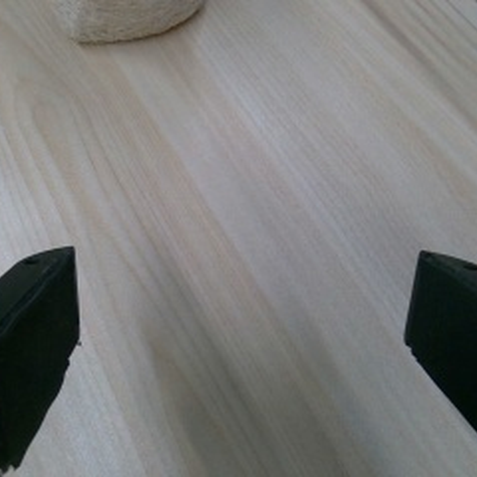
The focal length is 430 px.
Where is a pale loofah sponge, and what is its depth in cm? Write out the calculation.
Pixel: (100, 20)
Edges: (62, 20), (183, 20)
Size in pixels = 183 - 62 = 121 px
Actual size ~ 4.8 cm
Depth = focal length * actual size / size in pixels = 430 * 4.8 / 121 = 17.1 cm
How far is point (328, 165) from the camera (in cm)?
15.2
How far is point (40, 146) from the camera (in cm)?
16.3
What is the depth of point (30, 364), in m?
0.073
